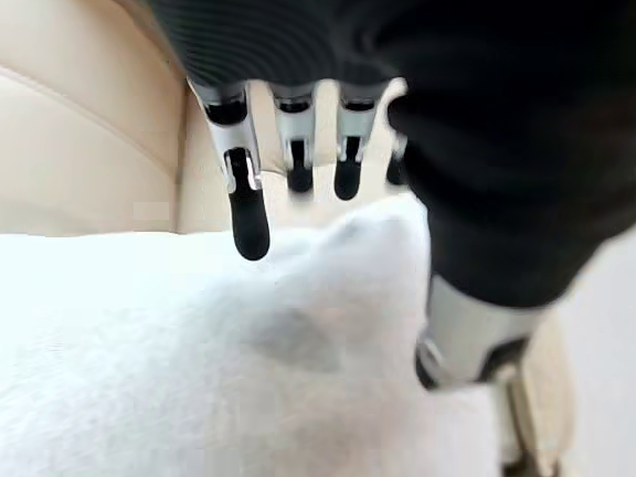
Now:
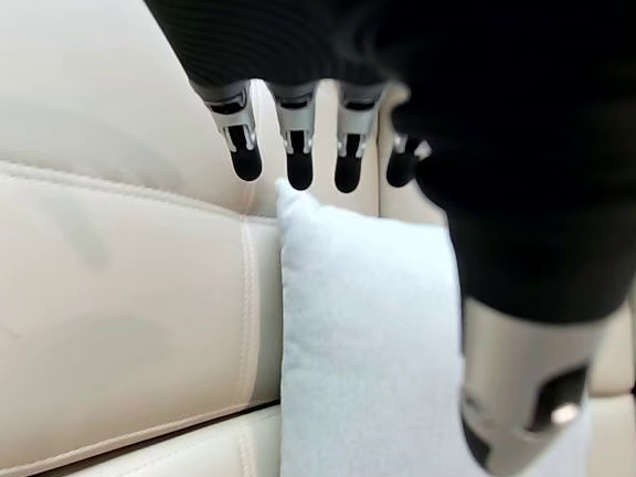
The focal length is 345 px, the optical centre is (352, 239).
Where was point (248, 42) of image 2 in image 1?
on the gripper
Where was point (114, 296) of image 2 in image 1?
out of view
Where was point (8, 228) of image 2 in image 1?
out of view
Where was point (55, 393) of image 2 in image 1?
out of view
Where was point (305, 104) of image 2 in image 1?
on the gripper
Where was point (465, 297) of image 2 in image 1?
on the gripper
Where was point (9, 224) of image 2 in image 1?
out of view
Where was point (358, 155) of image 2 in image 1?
on the gripper
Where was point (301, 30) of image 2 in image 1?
on the gripper
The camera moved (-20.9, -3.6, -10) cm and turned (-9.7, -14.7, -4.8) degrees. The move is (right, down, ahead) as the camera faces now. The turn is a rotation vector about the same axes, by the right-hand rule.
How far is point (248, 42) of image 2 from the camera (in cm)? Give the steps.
In image 1: it moves with the camera, so can't triangulate
Depth by eye ≈ 7.2 cm
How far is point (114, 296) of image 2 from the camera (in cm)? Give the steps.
In image 1: out of view, so can't triangulate
Depth by eye ≈ 22.8 cm
